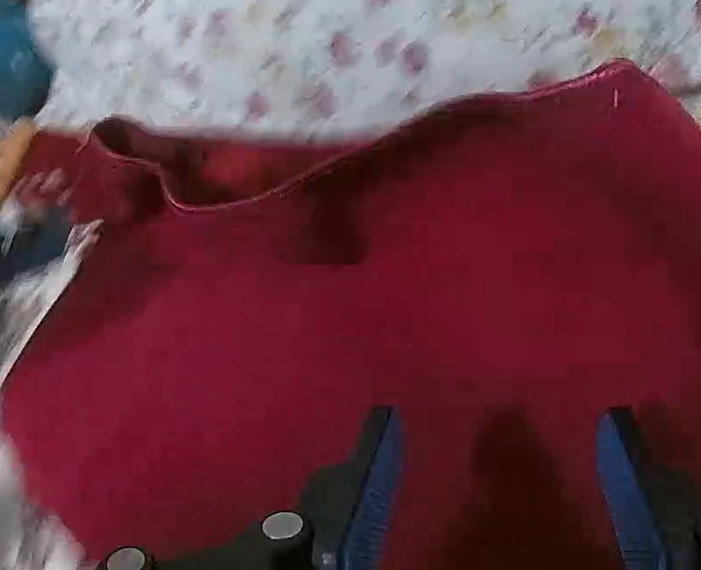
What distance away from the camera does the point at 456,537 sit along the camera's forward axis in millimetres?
140

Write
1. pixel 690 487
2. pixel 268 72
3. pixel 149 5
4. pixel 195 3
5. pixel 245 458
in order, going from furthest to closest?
pixel 149 5
pixel 195 3
pixel 268 72
pixel 245 458
pixel 690 487

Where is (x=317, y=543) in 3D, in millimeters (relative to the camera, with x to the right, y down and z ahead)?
(-7, 40, 78)

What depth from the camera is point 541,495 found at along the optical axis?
0.14 metres

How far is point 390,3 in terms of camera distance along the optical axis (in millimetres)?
335

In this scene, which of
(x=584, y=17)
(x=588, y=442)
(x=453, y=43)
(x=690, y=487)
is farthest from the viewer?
(x=453, y=43)

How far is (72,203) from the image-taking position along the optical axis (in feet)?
1.95

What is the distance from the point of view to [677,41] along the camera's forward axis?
0.753ft

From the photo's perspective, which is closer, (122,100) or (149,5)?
(149,5)

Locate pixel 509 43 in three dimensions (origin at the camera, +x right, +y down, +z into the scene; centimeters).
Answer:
(9.0, -14.8, 29.6)

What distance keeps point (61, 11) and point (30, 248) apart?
0.65 metres

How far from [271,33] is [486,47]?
0.20m

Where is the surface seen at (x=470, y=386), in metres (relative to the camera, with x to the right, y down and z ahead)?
(0.037, 0.032, 0.164)

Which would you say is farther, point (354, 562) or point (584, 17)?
point (584, 17)

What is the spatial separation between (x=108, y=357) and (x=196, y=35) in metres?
0.36

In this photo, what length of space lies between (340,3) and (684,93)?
0.25 m

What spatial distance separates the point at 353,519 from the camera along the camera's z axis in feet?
0.28

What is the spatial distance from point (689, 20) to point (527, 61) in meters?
0.10

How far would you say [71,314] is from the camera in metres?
0.30

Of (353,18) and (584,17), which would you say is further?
(353,18)

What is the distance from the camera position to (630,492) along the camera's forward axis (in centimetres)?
8.2

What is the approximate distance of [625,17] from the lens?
0.797 feet

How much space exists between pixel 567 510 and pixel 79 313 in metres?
0.28
